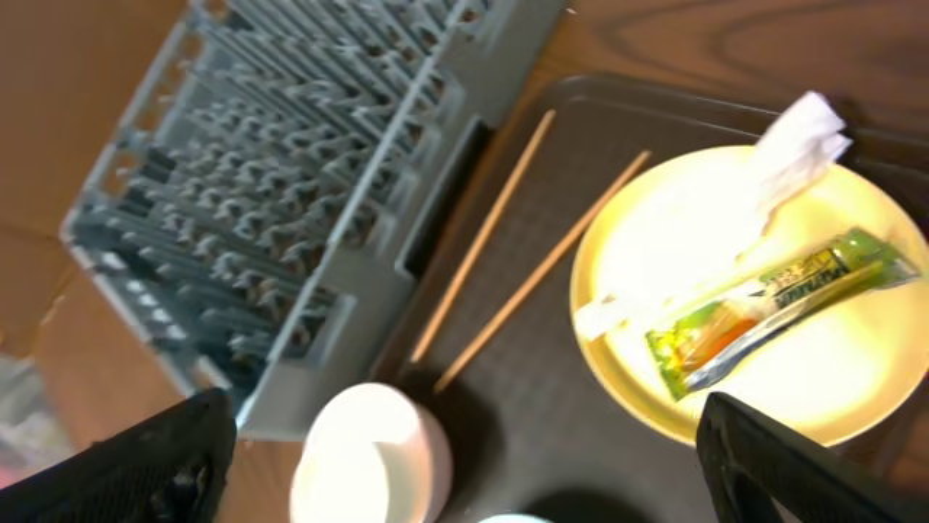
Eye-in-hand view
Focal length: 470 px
Which way to the plate near [682, 231] from the tool tip, left or right? Tell me briefly.
Answer: It's right for the plate near [682, 231].
How much farther forward along the tool axis is the plate near [682, 231] than the fingertips? Tell me briefly.
Answer: 20.6 cm along the approach axis.
